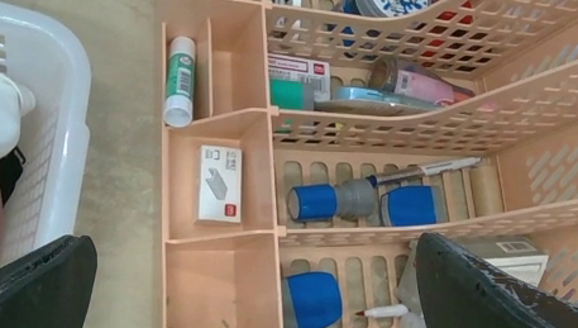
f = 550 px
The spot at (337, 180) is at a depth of 46.5 centimeters.
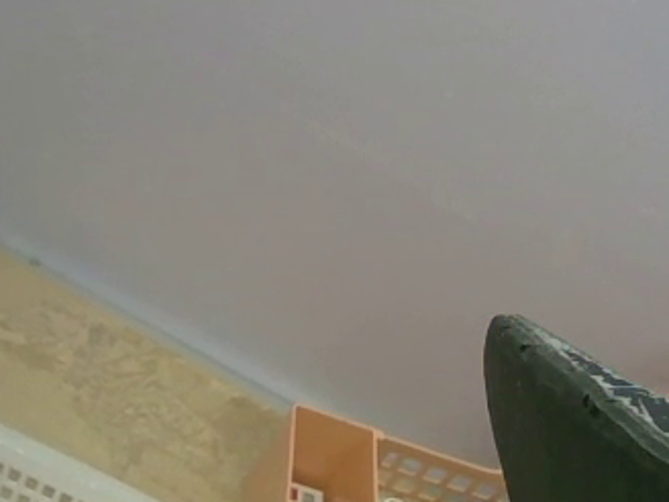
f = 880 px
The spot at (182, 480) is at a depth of 63.8 centimeters.
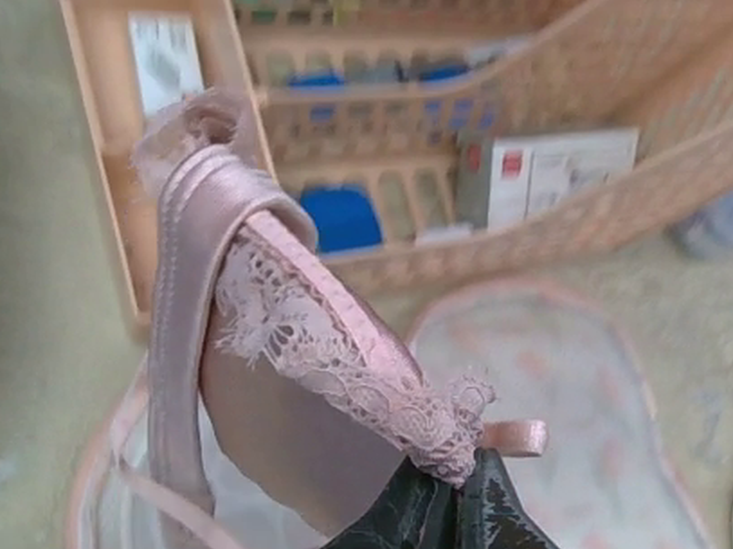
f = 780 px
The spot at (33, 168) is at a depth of 41.4 centimeters.
